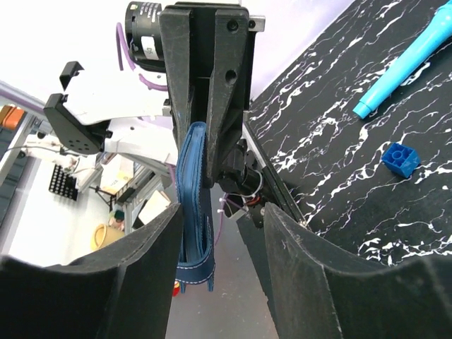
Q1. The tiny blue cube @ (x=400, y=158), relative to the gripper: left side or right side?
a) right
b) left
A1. a)

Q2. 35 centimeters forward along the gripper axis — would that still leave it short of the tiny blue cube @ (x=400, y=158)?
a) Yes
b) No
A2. b)

